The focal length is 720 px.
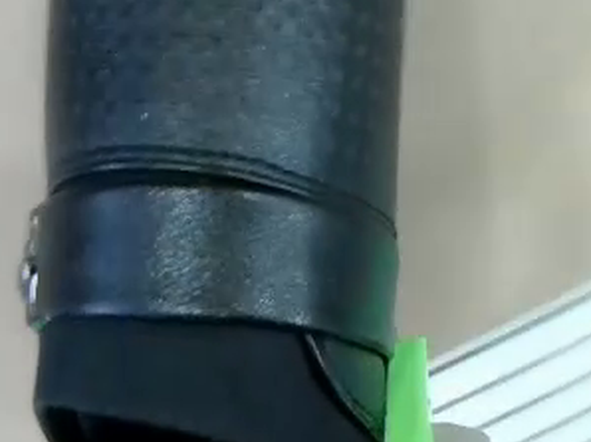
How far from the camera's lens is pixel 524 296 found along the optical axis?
0.822 feet

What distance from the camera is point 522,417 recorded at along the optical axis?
455 millimetres

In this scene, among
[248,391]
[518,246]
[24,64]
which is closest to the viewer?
[248,391]

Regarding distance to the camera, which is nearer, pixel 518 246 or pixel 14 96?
pixel 14 96

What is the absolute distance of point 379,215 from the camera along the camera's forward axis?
0.134 meters

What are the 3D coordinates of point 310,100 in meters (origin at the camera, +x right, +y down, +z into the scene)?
(0.002, -0.021, 0.123)

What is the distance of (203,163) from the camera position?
0.386 feet

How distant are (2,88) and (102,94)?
4.28 inches

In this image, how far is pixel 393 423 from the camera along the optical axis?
0.441ft

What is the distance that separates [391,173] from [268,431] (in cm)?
5.5

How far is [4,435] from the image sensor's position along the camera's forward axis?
27.4cm

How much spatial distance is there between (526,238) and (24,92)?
0.173 m

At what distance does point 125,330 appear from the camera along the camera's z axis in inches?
4.57

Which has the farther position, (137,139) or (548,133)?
(548,133)

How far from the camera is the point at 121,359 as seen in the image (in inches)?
4.54

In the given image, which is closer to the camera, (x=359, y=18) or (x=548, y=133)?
(x=359, y=18)

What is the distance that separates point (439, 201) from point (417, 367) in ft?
0.318

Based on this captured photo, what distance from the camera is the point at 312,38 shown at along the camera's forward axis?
4.88 inches

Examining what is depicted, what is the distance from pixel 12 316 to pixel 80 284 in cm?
14.7

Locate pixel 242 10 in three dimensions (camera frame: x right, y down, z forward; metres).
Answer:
(-0.009, -0.036, 0.120)

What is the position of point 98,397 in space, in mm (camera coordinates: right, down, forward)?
(-33, 29, 115)

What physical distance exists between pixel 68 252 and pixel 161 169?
2.3 centimetres

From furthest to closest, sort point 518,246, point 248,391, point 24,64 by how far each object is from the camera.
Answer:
point 518,246
point 24,64
point 248,391
